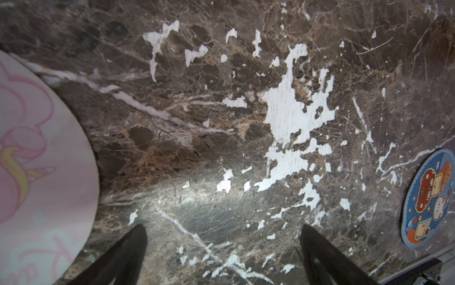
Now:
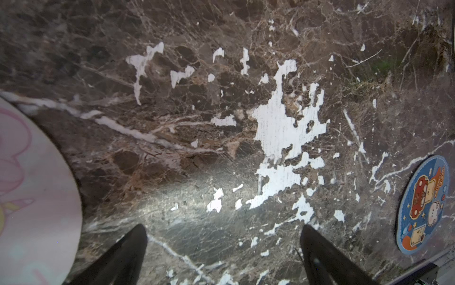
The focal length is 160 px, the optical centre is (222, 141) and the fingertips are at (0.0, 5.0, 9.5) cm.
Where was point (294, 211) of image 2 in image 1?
[300, 196]
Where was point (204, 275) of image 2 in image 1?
[212, 254]
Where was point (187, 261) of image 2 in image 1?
[196, 239]
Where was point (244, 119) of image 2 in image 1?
[255, 101]
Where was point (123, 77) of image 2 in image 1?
[140, 54]
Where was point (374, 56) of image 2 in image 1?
[385, 44]
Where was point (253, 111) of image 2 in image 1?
[263, 94]
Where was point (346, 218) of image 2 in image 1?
[351, 207]
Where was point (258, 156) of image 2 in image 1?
[267, 140]
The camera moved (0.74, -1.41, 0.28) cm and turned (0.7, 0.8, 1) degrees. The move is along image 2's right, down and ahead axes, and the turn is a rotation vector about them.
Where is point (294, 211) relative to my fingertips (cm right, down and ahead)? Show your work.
Same point in image 1: (300, 196)
Lens distortion: small, but non-square pixels can throw off triangulation
Estimated depth ≈ 18.4 cm
Right of the camera ≈ 8.2 cm
Down from the camera ≈ 7.5 cm
From the fingertips = (right, down, depth) - fingertips = (8.2, 7.5, 18.4) - (0.0, 5.0, 9.5) = (8.2, 2.5, 8.9) cm
Is that point where the fingertips would close? no
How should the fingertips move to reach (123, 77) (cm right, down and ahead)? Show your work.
Same point in image 1: (140, 54)
Lens distortion: small
Corrected for the turn = (140, 54) rotated by (-0.7, -0.8, -1) degrees = (136, 57)
Parallax in y = 57 - 77 = -20 px
Pixels from centre = 57 - 141 = -84 px
Depth = (focal length * move down - pixels from centre * move ahead) / parallax = (160 * (-1.41) - (-84) * 0.28) / (-20) = (-225.6 - (-23.52)) / (-20) = -202.08 / (-20) = 10.1 cm
Right of the camera ≈ -6.3 cm
Down from the camera ≈ -3.8 cm
From the fingertips = (right, down, depth) - fingertips = (-6.3, -3.8, 10.1) - (0.0, 5.0, 9.5) = (-6.3, -8.8, 0.6) cm
Is that point where the fingertips would close? no
